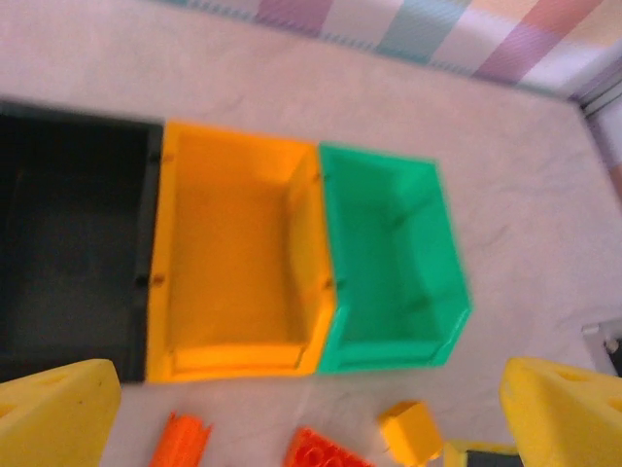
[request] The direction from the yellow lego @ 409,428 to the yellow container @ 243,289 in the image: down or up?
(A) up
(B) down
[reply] (A) up
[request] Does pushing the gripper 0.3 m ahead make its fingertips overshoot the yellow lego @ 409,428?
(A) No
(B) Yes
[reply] (B) Yes
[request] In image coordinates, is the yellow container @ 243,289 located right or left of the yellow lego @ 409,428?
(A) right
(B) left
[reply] (B) left
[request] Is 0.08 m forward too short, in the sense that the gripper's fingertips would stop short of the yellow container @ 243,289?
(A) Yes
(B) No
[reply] (A) Yes
